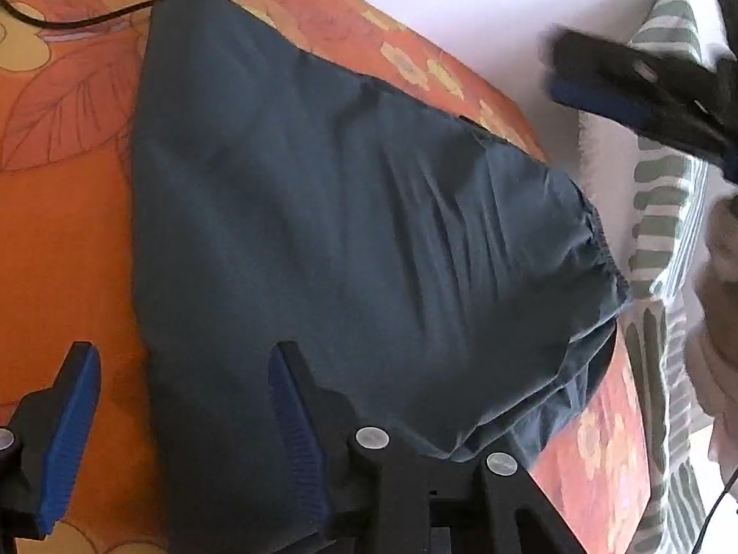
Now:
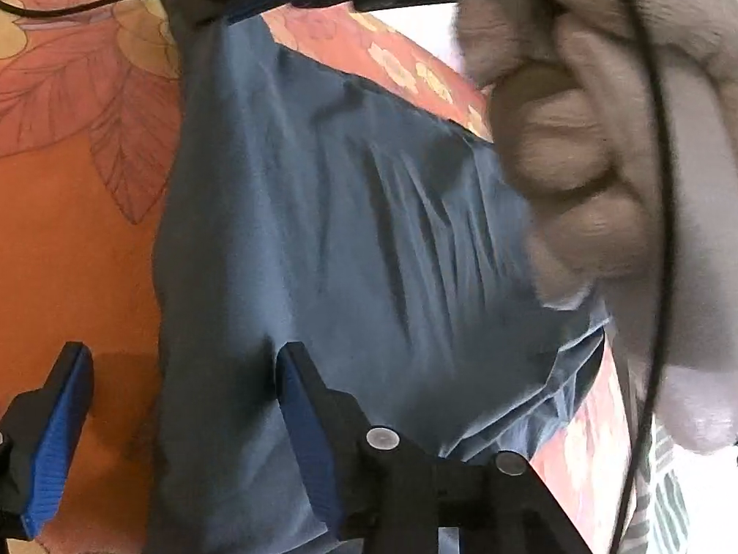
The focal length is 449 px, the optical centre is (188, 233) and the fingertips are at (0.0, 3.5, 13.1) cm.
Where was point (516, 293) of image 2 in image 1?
[528, 286]
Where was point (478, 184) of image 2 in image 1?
[490, 180]
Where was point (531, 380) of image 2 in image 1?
[543, 371]
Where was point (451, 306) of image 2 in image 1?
[465, 301]
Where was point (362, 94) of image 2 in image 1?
[378, 95]
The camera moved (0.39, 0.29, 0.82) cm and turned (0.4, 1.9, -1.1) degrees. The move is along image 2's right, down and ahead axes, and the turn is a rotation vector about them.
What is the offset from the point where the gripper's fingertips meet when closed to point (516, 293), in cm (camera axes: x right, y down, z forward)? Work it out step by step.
Match in image 1: (528, 286)
Lens distortion: too large to triangulate
Depth ≈ 22.5 cm
Right of the camera ≈ 20.6 cm
Down from the camera ≈ 3.8 cm
Offset = (right, down, depth) − fingertips = (20.6, 3.8, 22.5) − (0.0, 3.5, 13.1) = (20.6, 0.3, 9.4) cm
Between the fingers? no
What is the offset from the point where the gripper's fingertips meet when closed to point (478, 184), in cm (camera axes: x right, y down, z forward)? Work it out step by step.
Match in image 1: (490, 180)
Lens distortion: too large to triangulate
Depth ≈ 24.8 cm
Right of the camera ≈ 19.0 cm
Down from the camera ≈ -3.2 cm
Offset = (right, down, depth) − fingertips = (19.0, -3.2, 24.8) − (0.0, 3.5, 13.1) = (19.0, -6.7, 11.7) cm
Between the fingers? no
